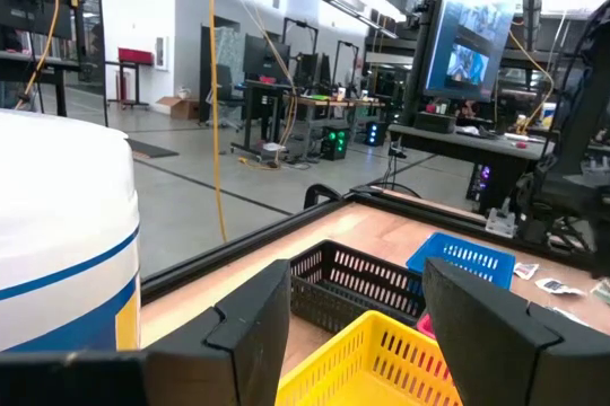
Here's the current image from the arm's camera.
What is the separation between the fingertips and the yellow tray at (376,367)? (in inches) About 9.8in.
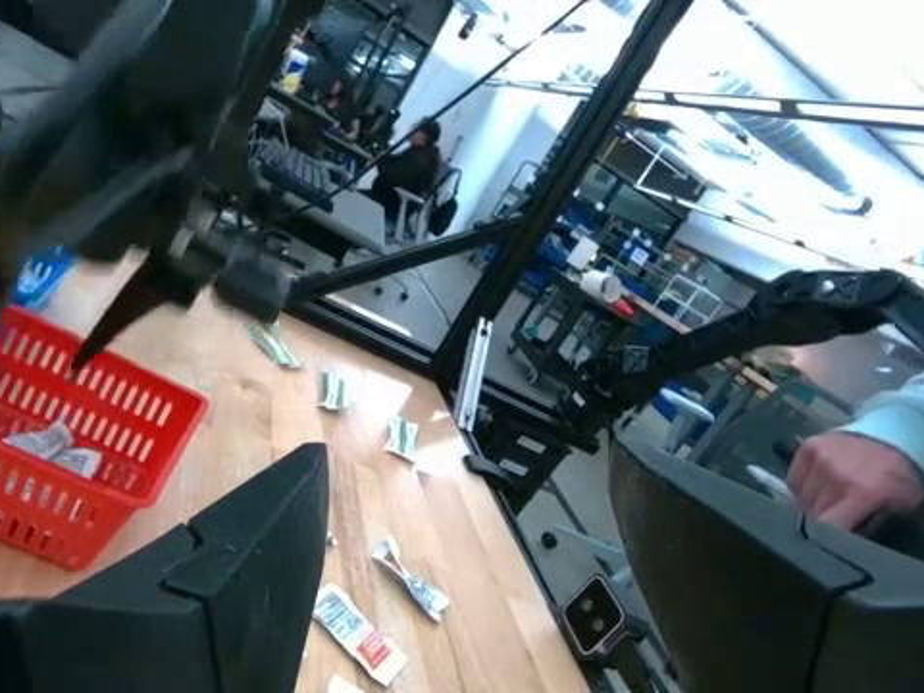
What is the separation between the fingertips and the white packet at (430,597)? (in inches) About 12.8in.
